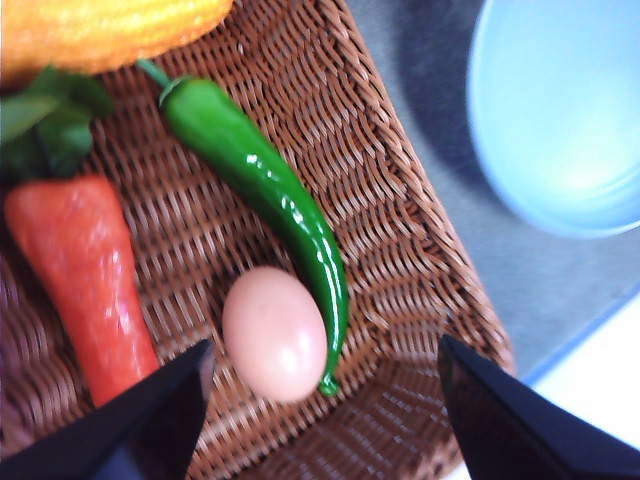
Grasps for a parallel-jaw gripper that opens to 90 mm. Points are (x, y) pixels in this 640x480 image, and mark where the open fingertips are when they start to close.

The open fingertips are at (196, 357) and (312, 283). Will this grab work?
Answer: Yes

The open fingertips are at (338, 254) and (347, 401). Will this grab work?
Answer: No

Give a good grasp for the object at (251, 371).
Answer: [[198, 356], [324, 309]]

